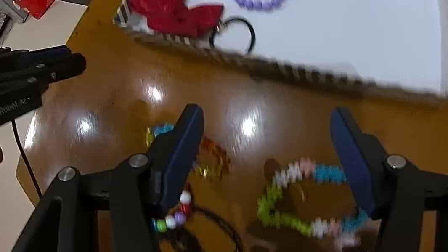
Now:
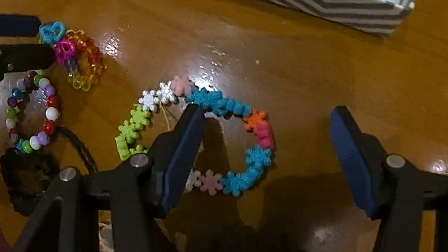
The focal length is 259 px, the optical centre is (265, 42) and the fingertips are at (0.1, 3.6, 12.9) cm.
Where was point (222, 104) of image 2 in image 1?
[338, 175]
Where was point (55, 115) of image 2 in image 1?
[188, 199]
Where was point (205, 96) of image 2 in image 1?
[326, 171]
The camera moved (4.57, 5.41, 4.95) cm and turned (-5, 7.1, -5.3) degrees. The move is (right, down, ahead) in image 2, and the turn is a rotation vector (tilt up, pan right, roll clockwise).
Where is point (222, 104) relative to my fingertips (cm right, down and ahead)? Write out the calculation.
In image 1: (338, 175)
Lens distortion: too large to triangulate
Depth ≈ 12.7 cm
Right of the camera = (x - centre x) · depth / focal length = (222 - 265) · 12.7 / 259 = -2.1 cm
Down from the camera = (y - centre y) · depth / focal length = (104 - 42) · 12.7 / 259 = 3.0 cm
From the fingertips = (right, down, depth) - fingertips = (-2.1, 3.0, 12.7) - (0.1, 3.6, 12.9) = (-2.2, -0.6, -0.2) cm
Is that point where the fingertips would close? maybe
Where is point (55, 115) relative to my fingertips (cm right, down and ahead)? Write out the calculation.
In image 1: (188, 199)
Lens distortion: too large to triangulate
Depth ≈ 12.3 cm
Right of the camera ≈ -13.8 cm
Down from the camera ≈ 4.8 cm
From the fingertips = (right, down, depth) - fingertips = (-13.8, 4.8, 12.3) - (0.1, 3.6, 12.9) = (-13.9, 1.2, -0.6) cm
Is that point where the fingertips would close? no
